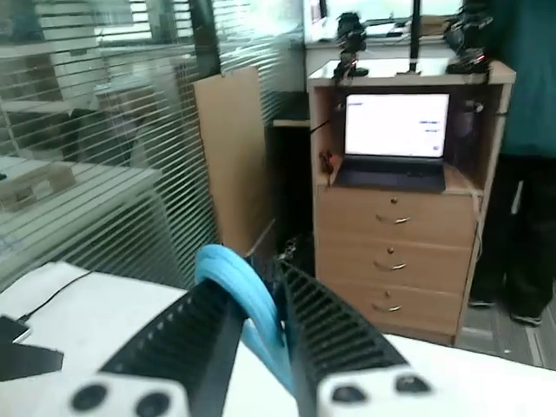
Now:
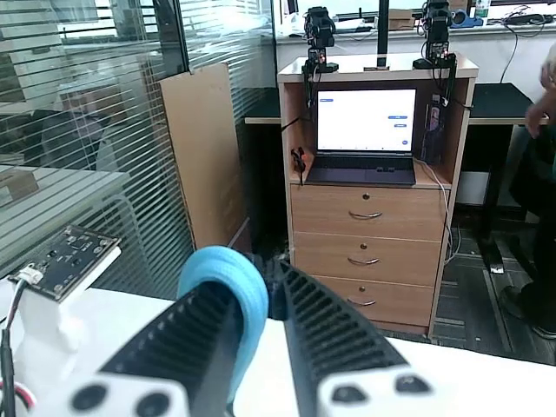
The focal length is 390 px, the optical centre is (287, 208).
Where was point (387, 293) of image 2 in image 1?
[413, 300]
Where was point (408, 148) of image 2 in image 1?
[439, 154]
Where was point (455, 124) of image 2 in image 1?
[489, 131]
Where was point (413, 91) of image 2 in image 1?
[445, 96]
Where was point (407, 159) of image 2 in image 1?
[438, 165]
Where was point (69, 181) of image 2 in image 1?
[104, 177]
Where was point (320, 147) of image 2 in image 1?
[348, 150]
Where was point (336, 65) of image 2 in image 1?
[366, 70]
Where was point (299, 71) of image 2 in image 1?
[329, 75]
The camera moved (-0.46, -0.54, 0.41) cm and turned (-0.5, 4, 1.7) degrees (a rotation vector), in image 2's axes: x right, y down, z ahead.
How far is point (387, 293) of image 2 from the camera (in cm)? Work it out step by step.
Same point in image 1: (413, 300)
Lens distortion: small
With the camera's turn undone = (413, 300) rotated by (0.5, -4, -1.7) degrees = (386, 291)
Disparity in y = 291 - 293 = -2 px, too small to triangulate
Estimated depth ≈ 157.9 cm
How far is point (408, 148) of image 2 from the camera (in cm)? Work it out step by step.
Same point in image 1: (439, 154)
Lens distortion: small
With the camera's turn undone = (439, 154) rotated by (0.5, -4, -1.7) degrees = (407, 148)
Disparity in x = 407 - 408 = -1 px, too small to triangulate
Estimated depth ≈ 147.4 cm
